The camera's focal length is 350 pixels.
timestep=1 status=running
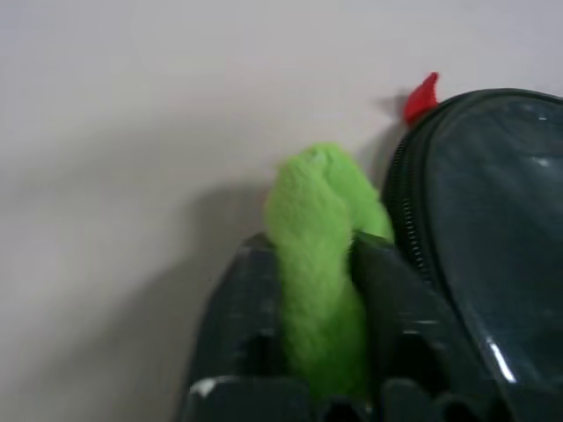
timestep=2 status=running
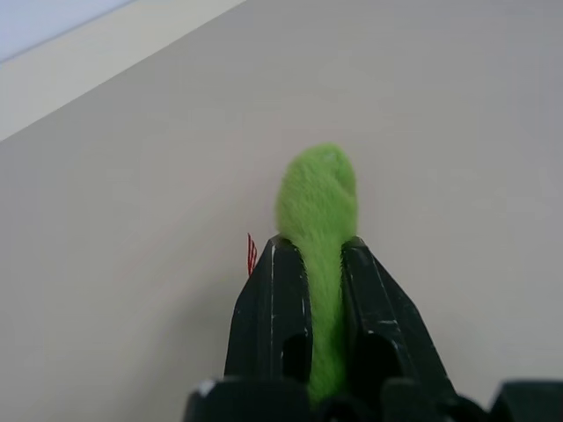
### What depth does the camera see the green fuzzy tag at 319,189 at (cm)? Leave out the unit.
8.7

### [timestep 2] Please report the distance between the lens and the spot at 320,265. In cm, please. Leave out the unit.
7.5

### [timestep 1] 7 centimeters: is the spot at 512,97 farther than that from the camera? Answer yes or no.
yes

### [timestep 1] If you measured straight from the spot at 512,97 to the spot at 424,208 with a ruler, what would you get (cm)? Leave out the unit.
10.2

